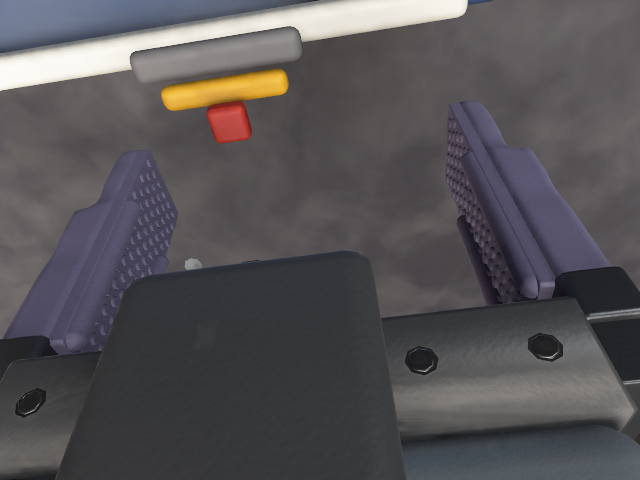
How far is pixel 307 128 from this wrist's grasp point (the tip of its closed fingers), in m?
0.085

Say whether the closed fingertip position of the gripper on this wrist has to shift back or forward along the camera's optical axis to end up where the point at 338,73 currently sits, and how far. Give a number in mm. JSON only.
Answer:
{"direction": "forward", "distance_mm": 60}

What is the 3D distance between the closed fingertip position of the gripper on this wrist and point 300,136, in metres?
0.087

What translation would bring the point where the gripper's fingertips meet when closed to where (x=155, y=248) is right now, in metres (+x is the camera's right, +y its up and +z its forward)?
(-0.045, -0.028, -0.011)

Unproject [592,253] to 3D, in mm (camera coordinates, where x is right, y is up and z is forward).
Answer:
(53, -3, 91)

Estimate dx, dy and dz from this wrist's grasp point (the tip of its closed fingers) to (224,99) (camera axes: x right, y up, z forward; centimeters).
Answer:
(-2.4, 1.8, -1.2)

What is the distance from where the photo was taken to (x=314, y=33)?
0.447ft

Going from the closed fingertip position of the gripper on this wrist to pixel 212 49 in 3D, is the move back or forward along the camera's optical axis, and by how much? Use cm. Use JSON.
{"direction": "back", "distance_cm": 2.0}

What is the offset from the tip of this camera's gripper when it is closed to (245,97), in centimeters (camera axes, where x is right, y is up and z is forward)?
(-1.7, 1.8, -1.2)

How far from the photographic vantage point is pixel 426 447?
0.060 metres

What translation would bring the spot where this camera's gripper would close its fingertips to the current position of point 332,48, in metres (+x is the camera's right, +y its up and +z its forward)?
(0.011, 0.060, 0.053)

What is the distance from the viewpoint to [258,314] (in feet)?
0.168

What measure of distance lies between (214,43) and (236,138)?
1.10 inches

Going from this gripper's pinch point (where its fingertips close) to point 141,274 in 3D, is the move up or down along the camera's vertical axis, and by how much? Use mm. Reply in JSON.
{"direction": "down", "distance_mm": 36}

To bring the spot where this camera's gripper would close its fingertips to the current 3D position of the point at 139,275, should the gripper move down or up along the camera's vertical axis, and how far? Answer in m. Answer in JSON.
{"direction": "down", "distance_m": 0.036}

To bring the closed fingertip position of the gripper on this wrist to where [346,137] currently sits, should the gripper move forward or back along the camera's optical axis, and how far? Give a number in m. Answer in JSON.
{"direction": "forward", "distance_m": 0.084}

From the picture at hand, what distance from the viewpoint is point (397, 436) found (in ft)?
0.134

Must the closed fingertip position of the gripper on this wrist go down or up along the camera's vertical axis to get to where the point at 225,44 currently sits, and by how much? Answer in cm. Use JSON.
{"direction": "up", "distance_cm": 3.1}

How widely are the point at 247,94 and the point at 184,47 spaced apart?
22mm

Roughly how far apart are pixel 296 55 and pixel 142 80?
0.048 metres
